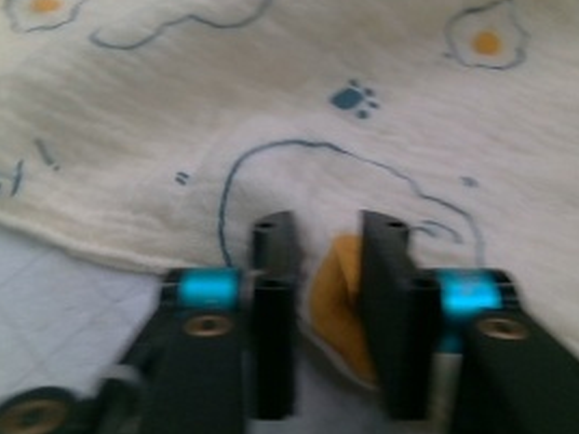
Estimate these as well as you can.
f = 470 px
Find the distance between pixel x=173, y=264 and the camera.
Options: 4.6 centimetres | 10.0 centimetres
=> 10.0 centimetres
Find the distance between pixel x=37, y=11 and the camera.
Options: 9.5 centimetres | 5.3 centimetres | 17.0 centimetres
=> 17.0 centimetres
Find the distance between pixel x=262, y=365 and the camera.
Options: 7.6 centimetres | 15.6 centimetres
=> 7.6 centimetres
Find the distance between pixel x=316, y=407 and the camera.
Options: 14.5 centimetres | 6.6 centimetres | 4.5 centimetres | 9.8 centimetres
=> 9.8 centimetres
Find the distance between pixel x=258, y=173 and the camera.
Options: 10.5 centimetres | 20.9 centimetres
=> 10.5 centimetres
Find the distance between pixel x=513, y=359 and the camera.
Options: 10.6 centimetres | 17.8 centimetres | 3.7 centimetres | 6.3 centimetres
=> 6.3 centimetres
